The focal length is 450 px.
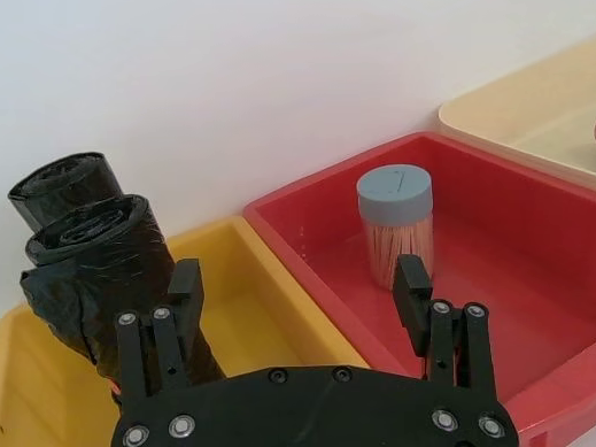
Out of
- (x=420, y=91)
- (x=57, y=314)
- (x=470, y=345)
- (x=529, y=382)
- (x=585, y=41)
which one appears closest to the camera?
(x=470, y=345)

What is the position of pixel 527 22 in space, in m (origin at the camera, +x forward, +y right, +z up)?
(0.453, 0.228, 0.200)

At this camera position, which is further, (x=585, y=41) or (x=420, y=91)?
(x=585, y=41)

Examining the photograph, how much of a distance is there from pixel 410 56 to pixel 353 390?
0.351 metres

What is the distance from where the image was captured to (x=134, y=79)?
290 millimetres

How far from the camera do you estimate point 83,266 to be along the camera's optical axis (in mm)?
160

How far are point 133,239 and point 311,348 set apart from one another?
0.133 m

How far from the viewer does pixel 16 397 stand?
258 mm

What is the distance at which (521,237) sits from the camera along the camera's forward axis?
33.7 cm

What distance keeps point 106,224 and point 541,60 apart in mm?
484

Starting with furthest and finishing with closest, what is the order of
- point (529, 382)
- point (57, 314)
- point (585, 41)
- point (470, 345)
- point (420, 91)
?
point (585, 41)
point (420, 91)
point (529, 382)
point (57, 314)
point (470, 345)

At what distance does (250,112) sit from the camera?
13.23 inches

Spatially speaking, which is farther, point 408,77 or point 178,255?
point 408,77

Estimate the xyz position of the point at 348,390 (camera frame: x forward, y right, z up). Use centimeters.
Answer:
(10.9, 1.2, -4.0)

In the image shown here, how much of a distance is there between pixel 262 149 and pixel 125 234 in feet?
0.652

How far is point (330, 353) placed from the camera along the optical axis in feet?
0.741

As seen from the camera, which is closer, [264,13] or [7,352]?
[7,352]

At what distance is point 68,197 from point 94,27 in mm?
118

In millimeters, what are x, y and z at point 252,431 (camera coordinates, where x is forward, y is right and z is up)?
(99, -10, -46)

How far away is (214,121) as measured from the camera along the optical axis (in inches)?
12.77

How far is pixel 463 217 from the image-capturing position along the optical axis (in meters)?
0.388

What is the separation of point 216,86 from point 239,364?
195 mm

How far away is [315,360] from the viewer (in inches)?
10.42
